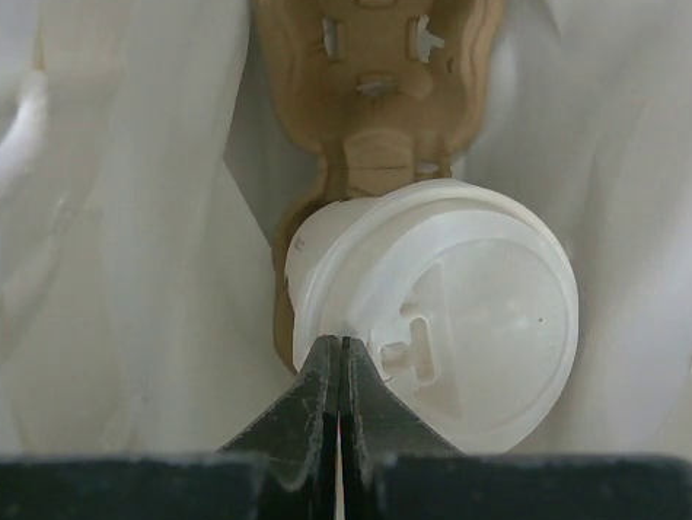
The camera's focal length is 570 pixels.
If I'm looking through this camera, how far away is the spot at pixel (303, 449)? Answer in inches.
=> Around 3.1 inches.
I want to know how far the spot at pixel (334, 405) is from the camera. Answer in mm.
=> Approximately 103 millimetres.
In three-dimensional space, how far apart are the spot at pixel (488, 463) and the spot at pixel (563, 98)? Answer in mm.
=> It comes to 407 millimetres.
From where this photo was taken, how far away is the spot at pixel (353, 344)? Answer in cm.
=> 13.7 centimetres.
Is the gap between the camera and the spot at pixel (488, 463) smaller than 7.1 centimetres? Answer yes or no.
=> Yes
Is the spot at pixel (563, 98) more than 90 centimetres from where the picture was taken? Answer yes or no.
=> No
